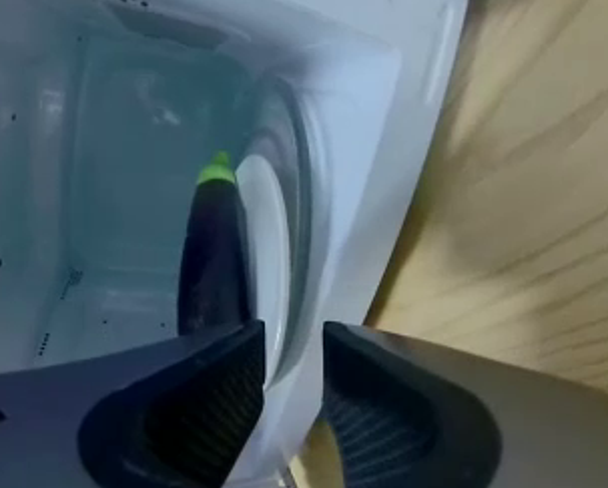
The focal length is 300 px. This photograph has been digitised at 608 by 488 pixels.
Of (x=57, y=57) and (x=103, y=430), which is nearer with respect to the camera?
(x=103, y=430)

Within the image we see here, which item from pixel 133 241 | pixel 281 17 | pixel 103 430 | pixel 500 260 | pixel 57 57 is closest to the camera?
pixel 103 430

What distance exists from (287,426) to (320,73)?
0.21 meters

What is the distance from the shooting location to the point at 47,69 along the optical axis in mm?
176

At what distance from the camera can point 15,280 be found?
0.20m

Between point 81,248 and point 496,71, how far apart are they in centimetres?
41.2

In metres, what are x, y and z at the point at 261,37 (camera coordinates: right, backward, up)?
(-0.021, -0.131, 0.105)

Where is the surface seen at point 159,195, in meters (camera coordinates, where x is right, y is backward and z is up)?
(-0.161, -0.314, 0.049)

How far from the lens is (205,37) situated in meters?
0.16

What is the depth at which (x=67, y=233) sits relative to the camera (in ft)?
0.95

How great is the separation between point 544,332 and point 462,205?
0.207ft

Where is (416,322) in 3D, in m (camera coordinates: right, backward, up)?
(0.058, -0.158, -0.042)

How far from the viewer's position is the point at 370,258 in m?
0.14

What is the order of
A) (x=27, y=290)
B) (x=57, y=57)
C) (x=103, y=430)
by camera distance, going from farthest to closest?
(x=27, y=290)
(x=57, y=57)
(x=103, y=430)

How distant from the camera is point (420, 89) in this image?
0.351 ft

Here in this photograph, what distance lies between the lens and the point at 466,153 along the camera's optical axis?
127 millimetres

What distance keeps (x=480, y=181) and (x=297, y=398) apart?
0.15 m

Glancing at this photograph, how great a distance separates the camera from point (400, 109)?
0.11 meters

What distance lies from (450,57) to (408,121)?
0.113 ft

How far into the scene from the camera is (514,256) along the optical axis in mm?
111

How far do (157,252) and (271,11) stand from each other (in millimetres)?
322

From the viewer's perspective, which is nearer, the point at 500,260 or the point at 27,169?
the point at 500,260

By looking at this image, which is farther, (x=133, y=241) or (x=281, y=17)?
(x=133, y=241)
